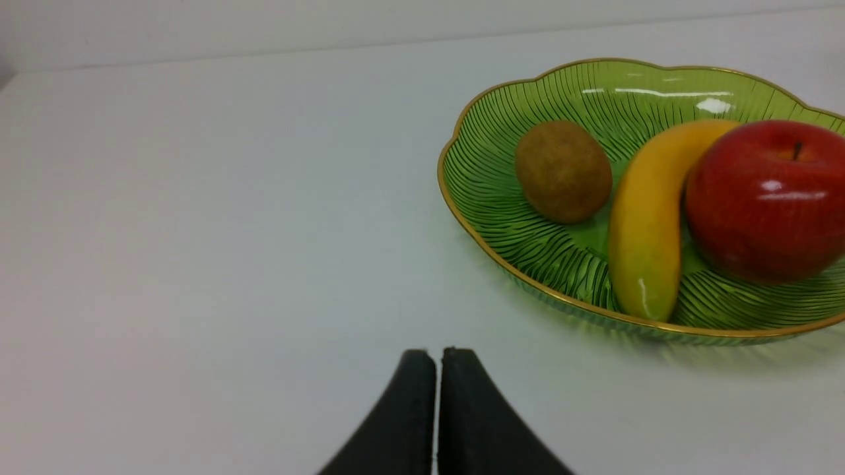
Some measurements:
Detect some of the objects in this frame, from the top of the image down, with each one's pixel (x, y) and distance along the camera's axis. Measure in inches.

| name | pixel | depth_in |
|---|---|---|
| green bowl | [623, 103] | 16.6 |
| brown round fruit | [562, 171] | 12.9 |
| red apple | [765, 204] | 10.8 |
| yellow banana | [644, 256] | 11.5 |

